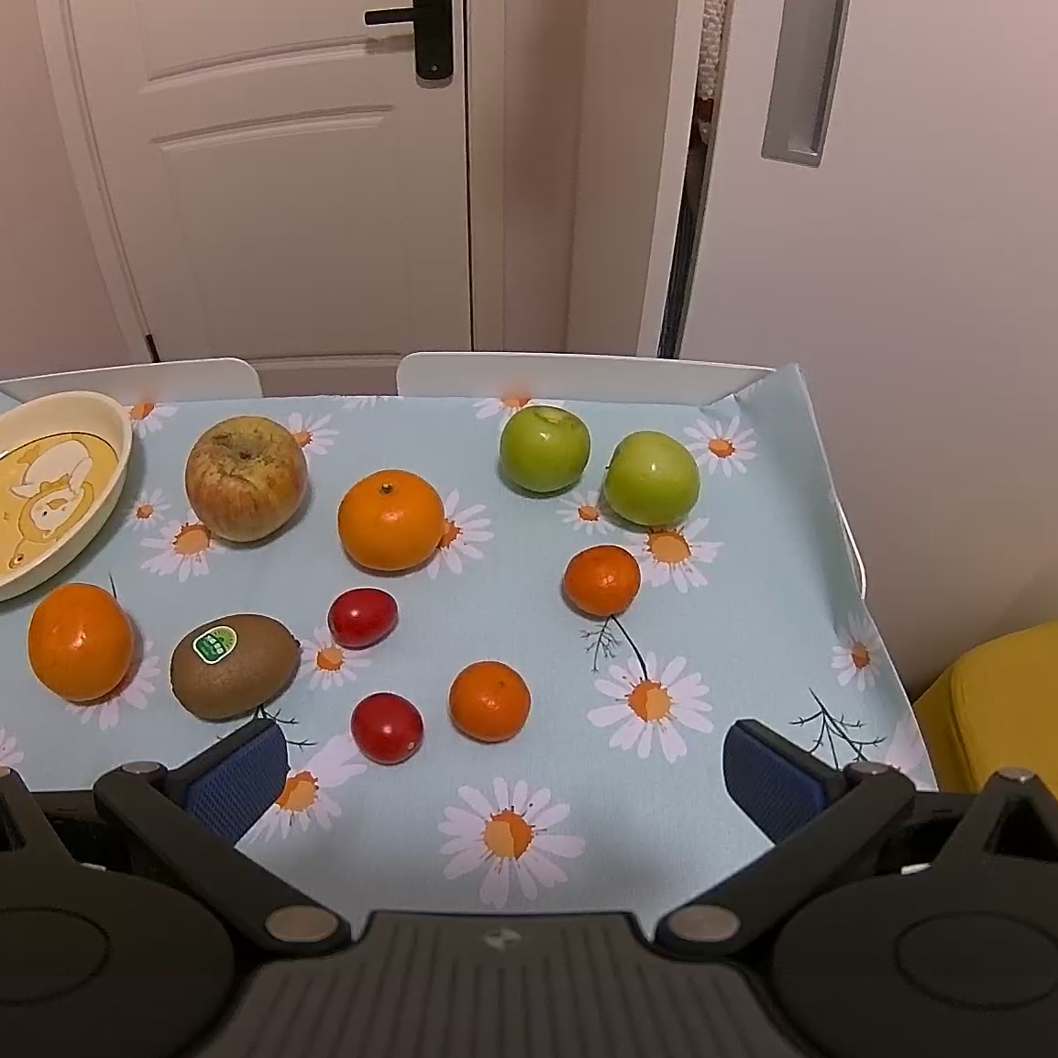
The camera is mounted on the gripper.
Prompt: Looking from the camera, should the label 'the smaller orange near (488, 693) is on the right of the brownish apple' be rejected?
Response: No

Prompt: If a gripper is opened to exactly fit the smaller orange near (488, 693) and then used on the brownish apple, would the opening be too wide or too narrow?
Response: Too narrow

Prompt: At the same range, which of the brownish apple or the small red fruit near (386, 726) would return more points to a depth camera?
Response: The brownish apple

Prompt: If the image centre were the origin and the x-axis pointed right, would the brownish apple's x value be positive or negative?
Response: Negative

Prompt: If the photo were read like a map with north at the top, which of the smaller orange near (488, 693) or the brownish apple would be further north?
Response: The brownish apple

